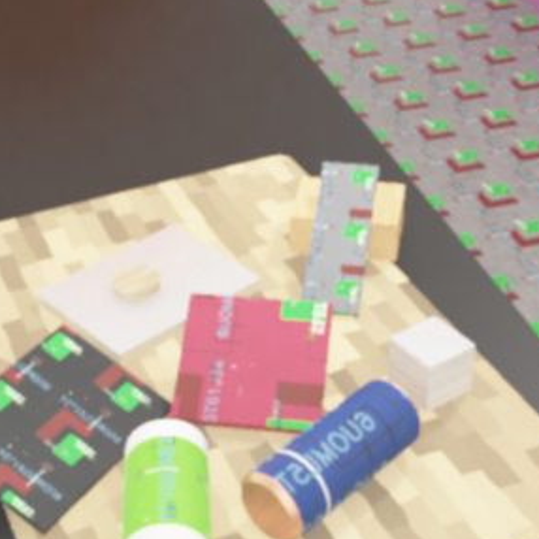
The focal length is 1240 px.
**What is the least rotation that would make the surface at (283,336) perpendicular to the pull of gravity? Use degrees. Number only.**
28

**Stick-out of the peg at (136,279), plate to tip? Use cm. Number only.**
0.6

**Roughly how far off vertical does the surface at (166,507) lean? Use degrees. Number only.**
86

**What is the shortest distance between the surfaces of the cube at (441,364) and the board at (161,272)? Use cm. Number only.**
15.6

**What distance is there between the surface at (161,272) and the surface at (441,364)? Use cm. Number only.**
27.4

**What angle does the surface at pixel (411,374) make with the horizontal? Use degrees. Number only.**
90

